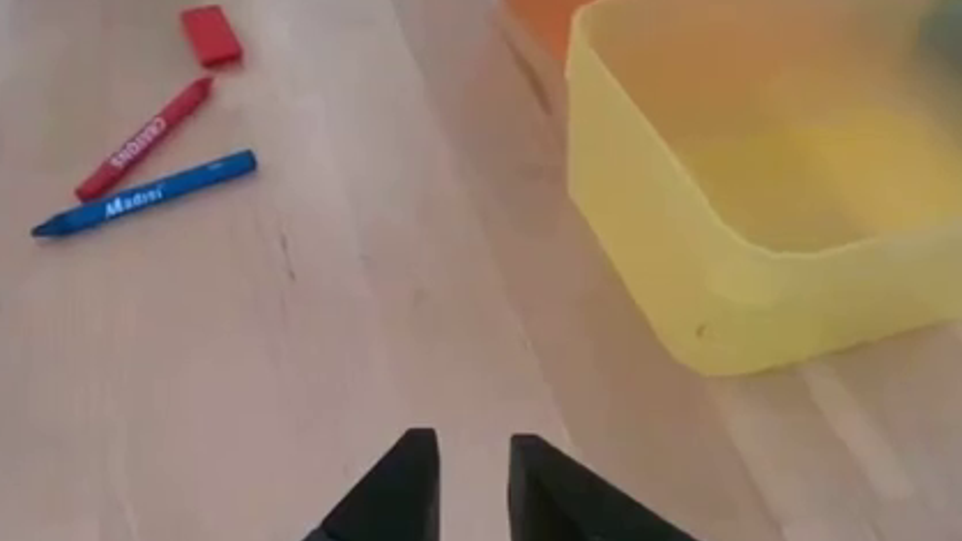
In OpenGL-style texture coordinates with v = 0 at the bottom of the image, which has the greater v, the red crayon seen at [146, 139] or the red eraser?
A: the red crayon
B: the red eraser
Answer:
B
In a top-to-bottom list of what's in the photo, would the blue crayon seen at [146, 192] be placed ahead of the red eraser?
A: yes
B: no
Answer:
B
